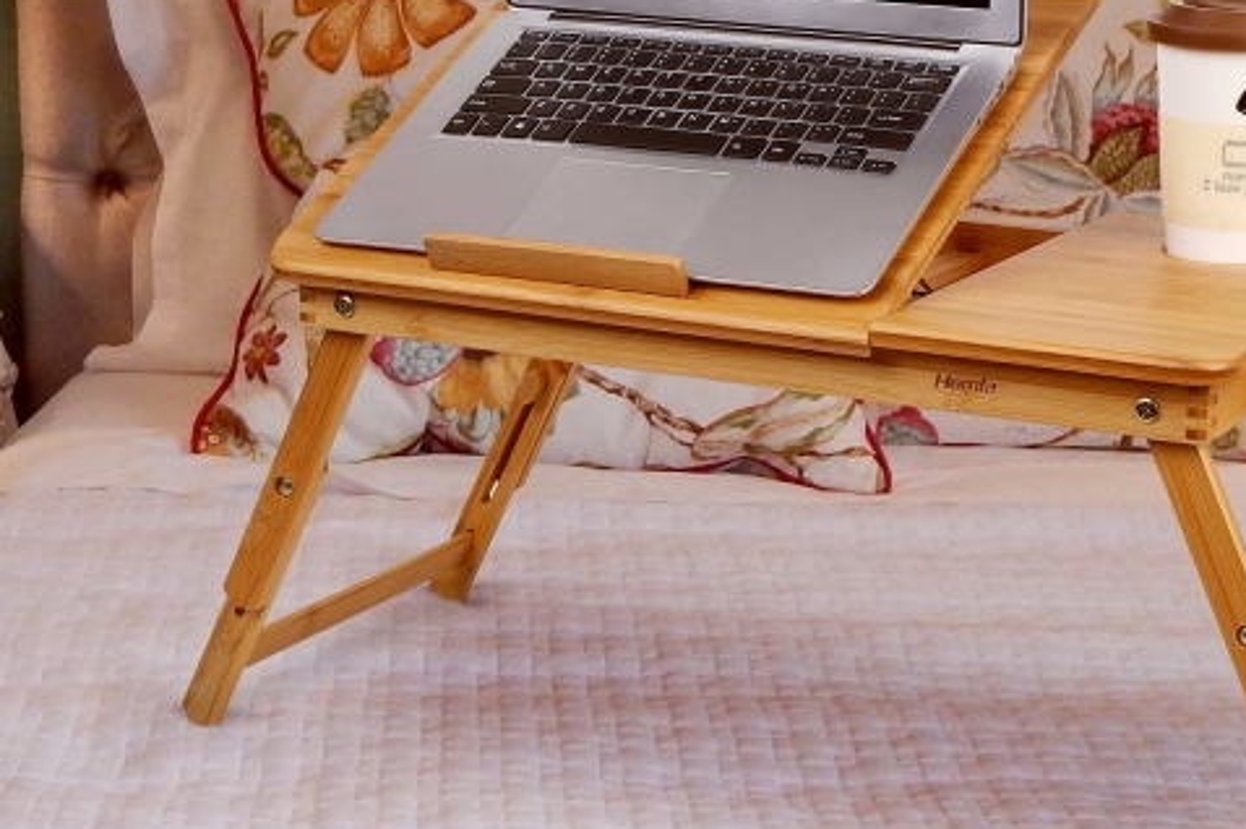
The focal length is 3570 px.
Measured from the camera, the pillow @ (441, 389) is 2.51 m away.
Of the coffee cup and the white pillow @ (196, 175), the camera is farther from the white pillow.
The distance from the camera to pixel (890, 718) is 2.17 m.
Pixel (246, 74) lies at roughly 2.77 m from the camera.
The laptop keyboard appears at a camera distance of 2.07 m.
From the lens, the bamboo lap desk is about 1.87 m away.
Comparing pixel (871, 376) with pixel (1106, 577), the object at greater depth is pixel (1106, 577).
